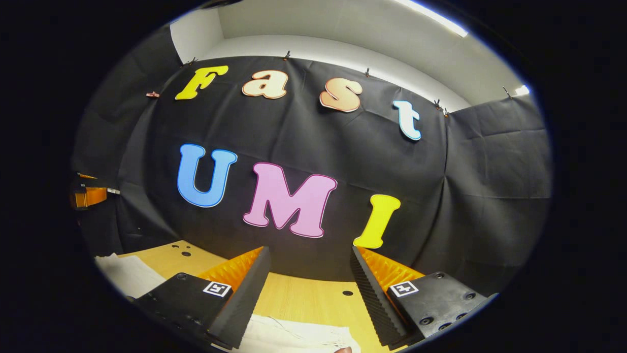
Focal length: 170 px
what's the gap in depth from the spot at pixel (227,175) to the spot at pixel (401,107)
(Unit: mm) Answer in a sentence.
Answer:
Measured from the camera, the spot at pixel (401,107) sits behind the spot at pixel (227,175) by 107 mm.
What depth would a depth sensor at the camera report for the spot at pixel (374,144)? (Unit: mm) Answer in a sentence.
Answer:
Measured from the camera, the spot at pixel (374,144) is 701 mm away.
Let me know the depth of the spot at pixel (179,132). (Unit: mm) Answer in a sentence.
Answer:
The distance from the camera to the spot at pixel (179,132) is 629 mm.
